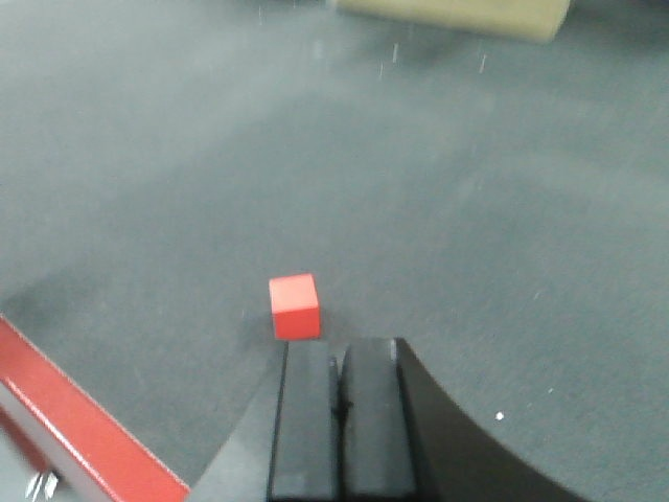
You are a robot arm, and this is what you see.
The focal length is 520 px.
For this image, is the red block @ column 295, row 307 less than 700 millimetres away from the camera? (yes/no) Yes
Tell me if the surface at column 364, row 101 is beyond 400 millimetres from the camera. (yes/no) Yes
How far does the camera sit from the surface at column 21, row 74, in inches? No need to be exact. 37 inches
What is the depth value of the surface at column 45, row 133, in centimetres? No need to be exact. 75 centimetres
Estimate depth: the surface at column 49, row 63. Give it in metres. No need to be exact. 1.00 metres
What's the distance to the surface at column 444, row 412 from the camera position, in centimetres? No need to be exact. 9 centimetres
